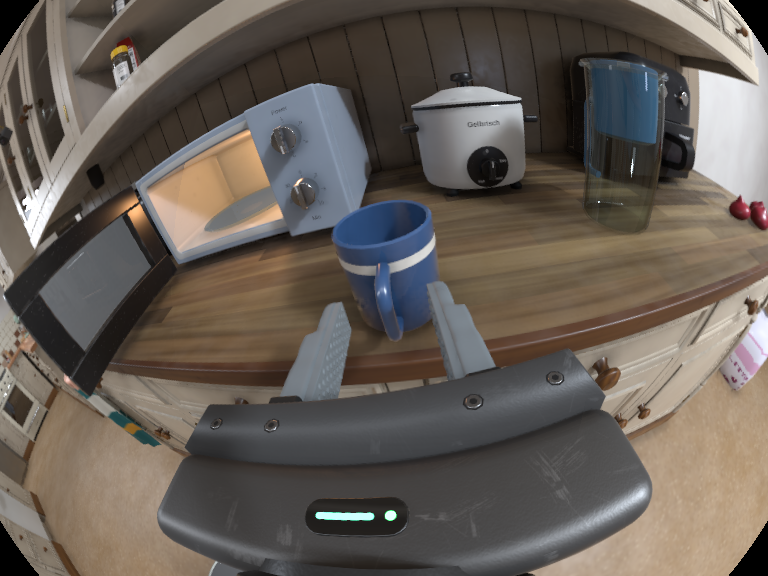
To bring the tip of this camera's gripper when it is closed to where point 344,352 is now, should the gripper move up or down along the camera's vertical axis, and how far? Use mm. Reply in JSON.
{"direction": "down", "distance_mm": 21}

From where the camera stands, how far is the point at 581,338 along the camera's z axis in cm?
18.9

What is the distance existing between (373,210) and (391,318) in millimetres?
110

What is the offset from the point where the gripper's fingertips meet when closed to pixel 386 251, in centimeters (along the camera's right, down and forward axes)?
(0.0, -3.5, 2.5)

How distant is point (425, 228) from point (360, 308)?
9.1cm

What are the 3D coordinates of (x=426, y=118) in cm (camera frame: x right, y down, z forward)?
(6.9, -27.6, 37.8)

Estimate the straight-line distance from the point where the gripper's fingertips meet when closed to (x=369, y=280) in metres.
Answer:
0.048

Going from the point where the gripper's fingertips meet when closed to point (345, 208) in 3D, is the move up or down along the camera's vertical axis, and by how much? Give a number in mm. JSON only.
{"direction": "up", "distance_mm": 130}

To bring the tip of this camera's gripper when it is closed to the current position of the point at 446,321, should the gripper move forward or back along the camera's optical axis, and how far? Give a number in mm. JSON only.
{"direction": "back", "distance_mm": 45}

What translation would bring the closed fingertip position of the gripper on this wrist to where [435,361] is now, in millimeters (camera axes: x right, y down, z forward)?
(39, 47, 55)

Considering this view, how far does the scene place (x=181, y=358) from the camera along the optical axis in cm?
27.1

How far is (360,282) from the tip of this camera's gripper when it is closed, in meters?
0.055

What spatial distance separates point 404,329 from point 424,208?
0.100 m

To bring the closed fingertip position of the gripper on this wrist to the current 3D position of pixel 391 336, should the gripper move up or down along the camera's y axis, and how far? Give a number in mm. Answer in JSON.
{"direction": "down", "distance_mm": 22}

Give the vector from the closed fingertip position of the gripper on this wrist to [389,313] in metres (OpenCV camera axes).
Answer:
(0.002, 0.005, 0.018)

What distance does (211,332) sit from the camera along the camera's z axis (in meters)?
0.298

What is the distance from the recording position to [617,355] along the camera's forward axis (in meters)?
0.260

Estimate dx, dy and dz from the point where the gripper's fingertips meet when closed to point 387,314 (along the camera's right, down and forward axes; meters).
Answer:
(0.000, 0.005, 0.018)

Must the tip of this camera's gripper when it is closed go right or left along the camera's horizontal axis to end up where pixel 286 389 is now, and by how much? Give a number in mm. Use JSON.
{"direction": "left", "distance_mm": 38}

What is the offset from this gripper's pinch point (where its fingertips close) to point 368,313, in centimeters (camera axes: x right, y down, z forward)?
(-1.5, 1.0, 7.3)
